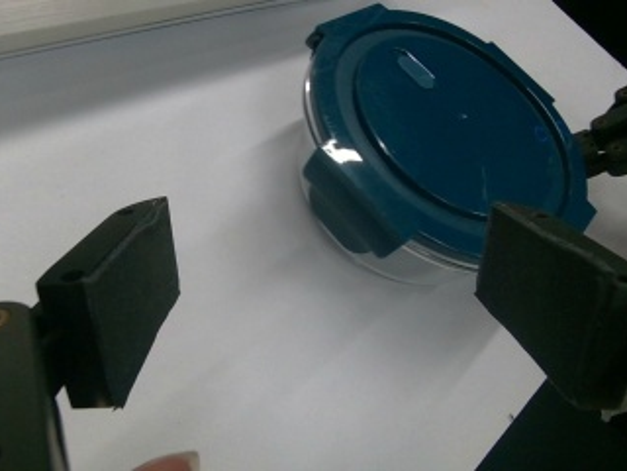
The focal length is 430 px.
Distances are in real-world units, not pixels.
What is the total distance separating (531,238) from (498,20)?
1.319 feet

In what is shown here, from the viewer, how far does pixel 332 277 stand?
221mm

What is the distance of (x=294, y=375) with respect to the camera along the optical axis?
0.625ft

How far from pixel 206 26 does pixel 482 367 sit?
26.3 cm

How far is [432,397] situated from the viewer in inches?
8.23

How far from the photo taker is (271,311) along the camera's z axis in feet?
0.66

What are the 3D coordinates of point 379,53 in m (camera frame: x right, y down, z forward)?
(0.031, -0.086, 0.202)

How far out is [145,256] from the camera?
0.296 ft

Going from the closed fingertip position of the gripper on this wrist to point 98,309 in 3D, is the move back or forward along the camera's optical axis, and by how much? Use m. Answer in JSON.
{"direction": "back", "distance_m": 0.040}

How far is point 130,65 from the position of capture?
9.29 inches

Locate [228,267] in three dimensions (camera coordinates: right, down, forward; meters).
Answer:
(-0.041, 0.015, 0.203)

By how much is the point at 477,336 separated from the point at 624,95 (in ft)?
0.54

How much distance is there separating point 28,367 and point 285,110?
0.23 meters

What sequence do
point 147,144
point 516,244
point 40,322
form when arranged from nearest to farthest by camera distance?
point 40,322 < point 516,244 < point 147,144

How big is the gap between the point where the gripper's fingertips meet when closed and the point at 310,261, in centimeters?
10.9

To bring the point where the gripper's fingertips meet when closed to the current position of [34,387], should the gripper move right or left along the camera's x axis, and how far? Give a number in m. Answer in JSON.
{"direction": "left", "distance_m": 0.043}

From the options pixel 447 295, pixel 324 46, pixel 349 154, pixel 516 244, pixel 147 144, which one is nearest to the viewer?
pixel 516 244

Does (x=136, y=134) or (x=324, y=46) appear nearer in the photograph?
(x=324, y=46)

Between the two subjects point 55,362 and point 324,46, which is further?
point 324,46

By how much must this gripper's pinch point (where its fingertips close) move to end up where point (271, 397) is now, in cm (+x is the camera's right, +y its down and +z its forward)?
(-2.5, 6.8, 7.1)

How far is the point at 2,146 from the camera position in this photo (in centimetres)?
19.0

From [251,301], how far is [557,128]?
17.9cm

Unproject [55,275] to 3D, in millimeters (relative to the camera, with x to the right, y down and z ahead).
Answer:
(-44, 7, 71)

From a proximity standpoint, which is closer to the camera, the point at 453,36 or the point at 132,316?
the point at 132,316

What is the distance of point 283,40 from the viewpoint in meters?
0.29

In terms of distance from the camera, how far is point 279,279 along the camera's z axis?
209mm

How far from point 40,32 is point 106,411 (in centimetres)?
18.7
